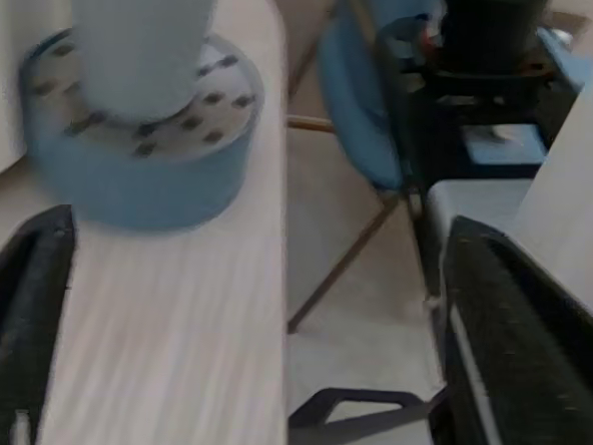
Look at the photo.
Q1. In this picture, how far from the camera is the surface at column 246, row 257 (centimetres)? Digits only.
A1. 33.0

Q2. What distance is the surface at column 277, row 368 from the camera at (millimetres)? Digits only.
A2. 290

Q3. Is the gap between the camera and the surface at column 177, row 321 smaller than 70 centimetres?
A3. yes

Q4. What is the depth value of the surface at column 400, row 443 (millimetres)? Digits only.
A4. 826

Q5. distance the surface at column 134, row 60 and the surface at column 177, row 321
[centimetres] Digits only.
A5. 11.8

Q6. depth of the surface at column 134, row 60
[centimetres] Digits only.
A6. 27.9

